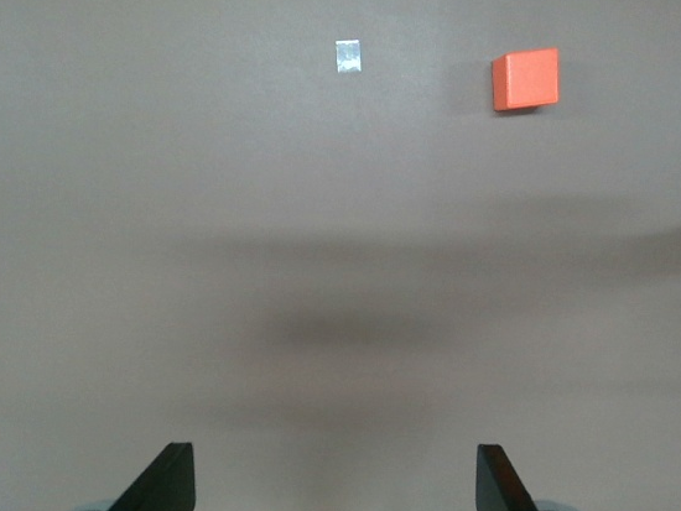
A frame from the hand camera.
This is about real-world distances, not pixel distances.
- dist the spot at (263,495) to the spot at (141,100): 499 millimeters
- the orange cube near (526,79) ↔ the spot at (582,36) distance: 96 millimeters
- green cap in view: no
- the spot at (119,170) distance from the spot at (473,342): 441 millimeters
